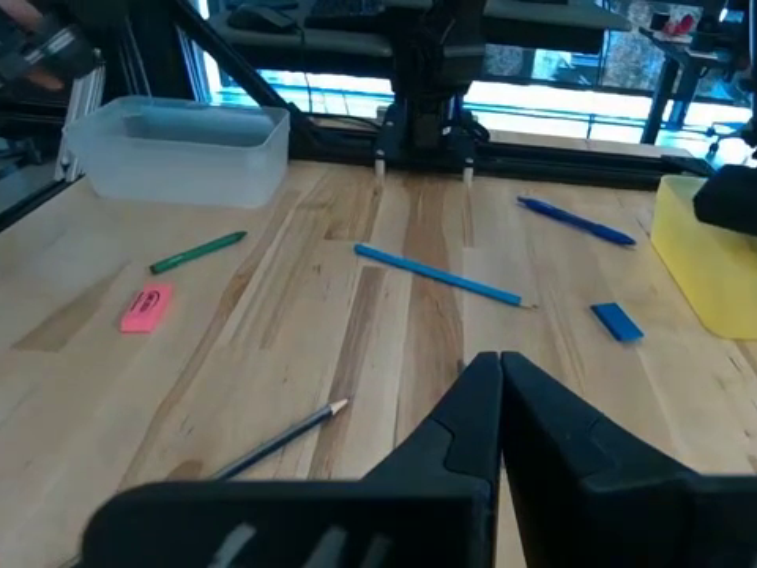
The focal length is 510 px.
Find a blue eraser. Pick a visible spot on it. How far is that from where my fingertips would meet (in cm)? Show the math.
Where the fingertips would meet: at (506, 371), depth ≈ 10.9 cm
Blue eraser: at (612, 316), depth ≈ 42.2 cm
Ahead = object depth - fingertip depth = 42.2 - 10.9 = 31.3 cm
Right of the fingertips ≈ 11.8 cm
Down from the fingertips ≈ 0.8 cm
Straight-line distance = √(ahead² + right² + down²) = √(31.3² + 11.8² + 0.8²) = 33.5 cm
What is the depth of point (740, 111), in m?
3.38
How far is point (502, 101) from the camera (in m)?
3.49
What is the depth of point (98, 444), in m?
0.28
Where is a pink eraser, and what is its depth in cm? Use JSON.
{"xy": [147, 310], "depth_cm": 37.7}
